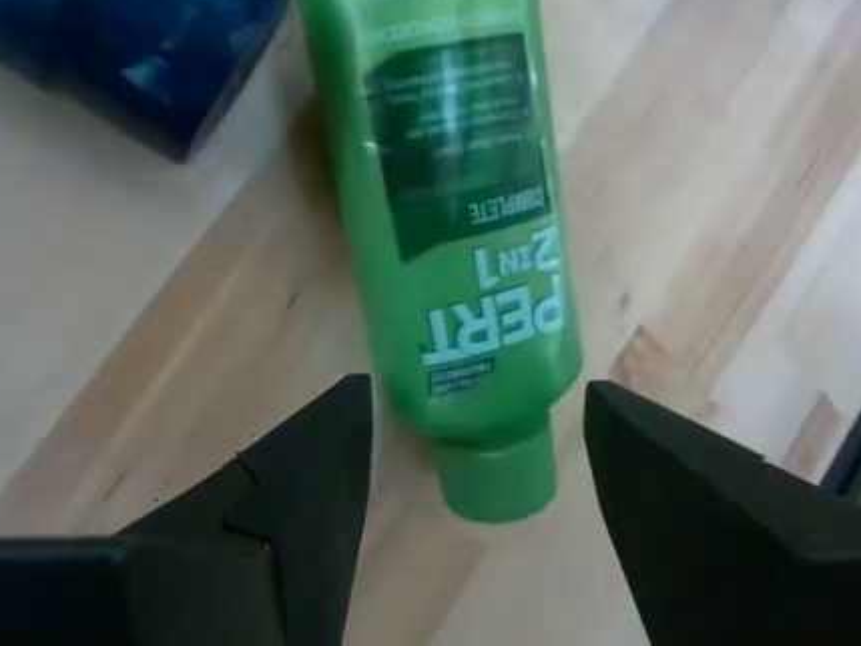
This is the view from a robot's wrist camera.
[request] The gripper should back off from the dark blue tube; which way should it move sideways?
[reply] right
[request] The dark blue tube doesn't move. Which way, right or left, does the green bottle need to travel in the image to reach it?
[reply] left
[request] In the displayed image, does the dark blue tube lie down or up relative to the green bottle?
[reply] up
